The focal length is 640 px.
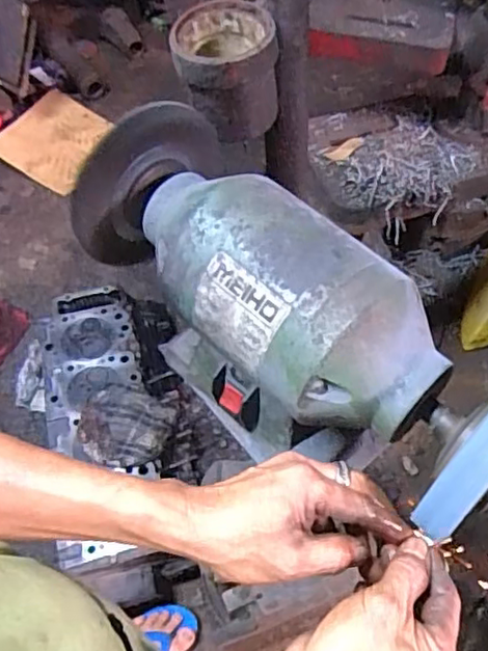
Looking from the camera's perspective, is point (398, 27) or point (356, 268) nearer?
point (356, 268)

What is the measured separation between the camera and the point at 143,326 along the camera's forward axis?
1.487m

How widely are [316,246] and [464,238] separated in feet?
4.260

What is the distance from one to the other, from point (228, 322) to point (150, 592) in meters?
0.896

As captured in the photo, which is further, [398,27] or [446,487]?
[398,27]

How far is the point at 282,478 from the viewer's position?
39.0 centimetres

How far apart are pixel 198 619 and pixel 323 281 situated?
3.429 ft

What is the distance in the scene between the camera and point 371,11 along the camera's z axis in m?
1.376

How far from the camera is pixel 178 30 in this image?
67.6 cm

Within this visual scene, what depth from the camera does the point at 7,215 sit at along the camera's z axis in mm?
1856

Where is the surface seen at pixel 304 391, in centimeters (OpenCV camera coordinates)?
(4.1, 4.3, 41.5)

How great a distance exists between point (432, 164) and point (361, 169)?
0.179m

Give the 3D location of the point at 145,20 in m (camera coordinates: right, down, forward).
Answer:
(-0.340, -1.089, 2.313)

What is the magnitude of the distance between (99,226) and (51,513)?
0.741 ft

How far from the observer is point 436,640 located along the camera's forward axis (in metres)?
0.361

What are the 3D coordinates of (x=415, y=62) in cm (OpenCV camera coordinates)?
(37.5, -56.7, 135.3)

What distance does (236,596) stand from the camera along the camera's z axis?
41.22 inches

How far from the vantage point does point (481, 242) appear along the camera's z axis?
163.7 cm

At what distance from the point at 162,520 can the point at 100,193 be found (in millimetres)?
258

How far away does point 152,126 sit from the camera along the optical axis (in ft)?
1.642
